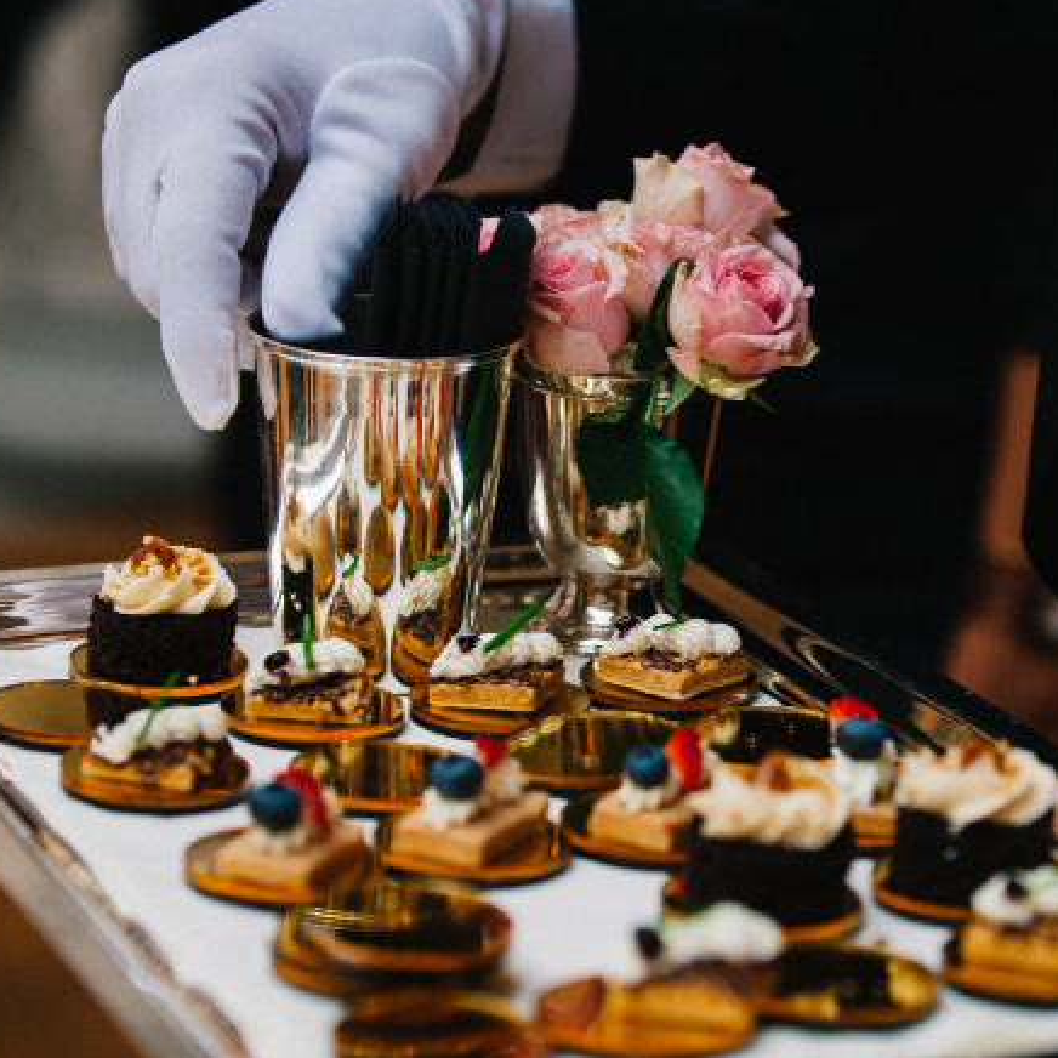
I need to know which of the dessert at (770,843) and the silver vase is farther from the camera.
silver vase
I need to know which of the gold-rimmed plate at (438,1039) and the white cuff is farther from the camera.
white cuff
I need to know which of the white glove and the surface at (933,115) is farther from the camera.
surface at (933,115)
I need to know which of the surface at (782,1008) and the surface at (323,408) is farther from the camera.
surface at (323,408)
